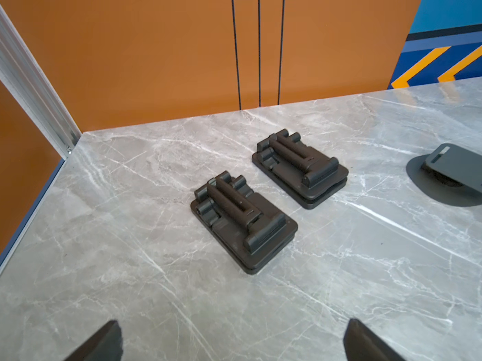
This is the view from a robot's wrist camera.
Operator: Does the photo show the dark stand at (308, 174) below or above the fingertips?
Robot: Above.
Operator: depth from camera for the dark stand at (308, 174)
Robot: ~25.9 centimetres.
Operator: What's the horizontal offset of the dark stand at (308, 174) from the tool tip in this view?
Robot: Right: 8.4 centimetres.
